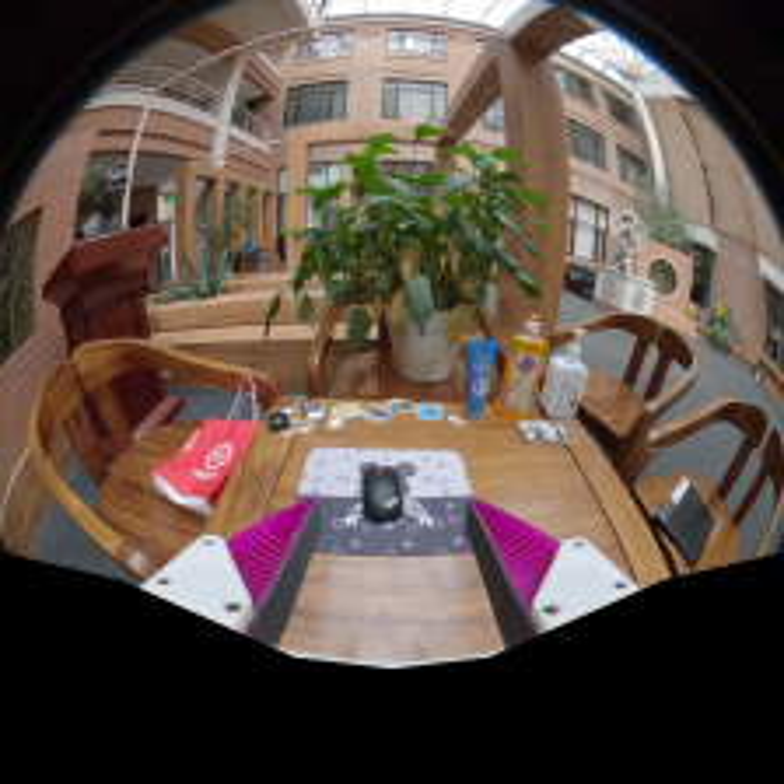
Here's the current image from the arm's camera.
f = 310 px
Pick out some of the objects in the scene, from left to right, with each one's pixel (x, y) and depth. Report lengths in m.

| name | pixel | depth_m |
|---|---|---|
| red paper bag | [197, 474] | 0.594 |
| sticker | [344, 411] | 0.620 |
| wooden chair | [369, 372] | 1.168 |
| sticker | [376, 414] | 0.613 |
| black computer mouse | [383, 498] | 0.386 |
| sticker | [428, 411] | 0.633 |
| gray mouse pad | [435, 484] | 0.448 |
| blue tube | [481, 351] | 0.560 |
| orange liquid bottle | [526, 351] | 0.542 |
| white pump bottle | [565, 376] | 0.564 |
| wooden chair | [614, 411] | 0.958 |

